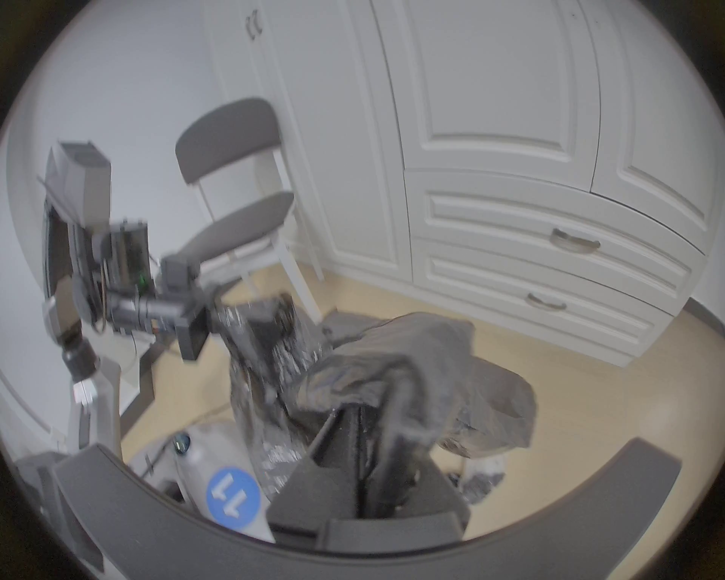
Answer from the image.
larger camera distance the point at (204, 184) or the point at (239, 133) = point at (204, 184)
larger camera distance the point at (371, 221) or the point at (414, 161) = point at (371, 221)
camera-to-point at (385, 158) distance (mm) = 420
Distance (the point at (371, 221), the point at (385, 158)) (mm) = 201
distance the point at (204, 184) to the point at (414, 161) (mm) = 879
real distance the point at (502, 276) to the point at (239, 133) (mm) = 900
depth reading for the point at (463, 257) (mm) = 477
